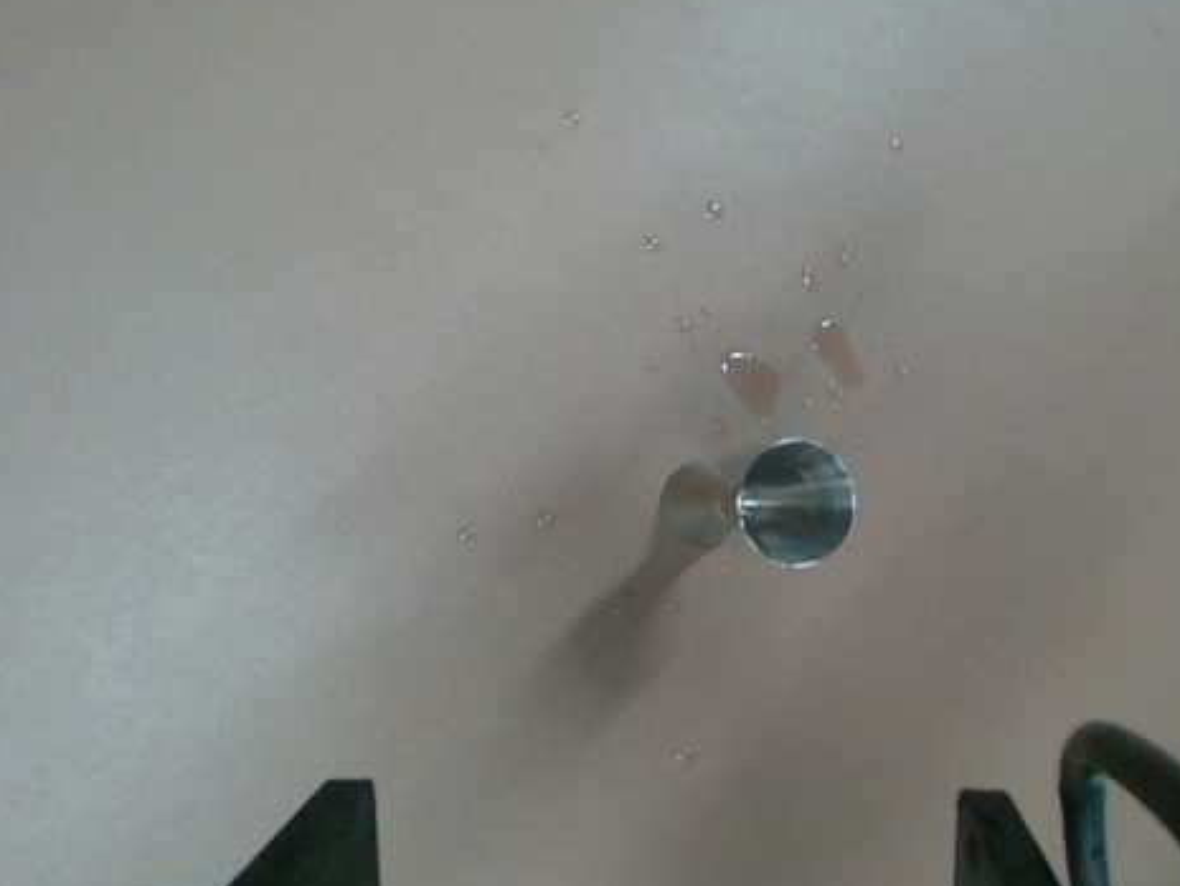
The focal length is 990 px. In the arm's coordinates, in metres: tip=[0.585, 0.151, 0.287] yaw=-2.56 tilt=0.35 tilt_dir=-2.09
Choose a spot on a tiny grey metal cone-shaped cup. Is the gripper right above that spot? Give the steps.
Tiny grey metal cone-shaped cup: at (808, 516)
Going straight down, the gripper lands at: (506, 650)
Gap right in the picture ~ 0.105 m
Gap up in the picture ~ 0.056 m
Picture right, in the arm's axes = (cos(yaw), sin(yaw)) = (cos(-2.56), sin(-2.56)) = (-0.836, -0.549)
Picture up, in the arm's axes = (-sin(yaw), cos(yaw)) = (0.549, -0.836)
Move = gap right * picture right + gap up * picture up = 0.105 * (-0.836, -0.549) + 0.056 * (0.549, -0.836) = (-0.057, -0.104) m
New position = tip + move = (0.585, 0.151) + (-0.057, -0.104) = (0.528, 0.047) m
Length of the move = sqrt((-0.057)**2 + (-0.104)**2) = 0.119 m
Lined up (within 0.02 m)? 0.119 >= 0.02, so no
